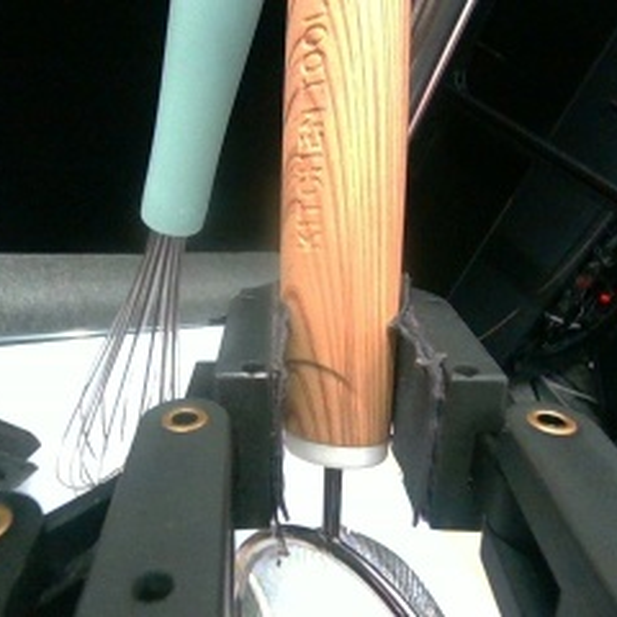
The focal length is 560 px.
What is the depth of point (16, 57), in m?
1.047
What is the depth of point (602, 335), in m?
1.897
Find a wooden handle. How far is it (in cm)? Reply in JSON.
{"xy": [345, 70], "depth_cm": 9.2}
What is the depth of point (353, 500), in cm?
46.4
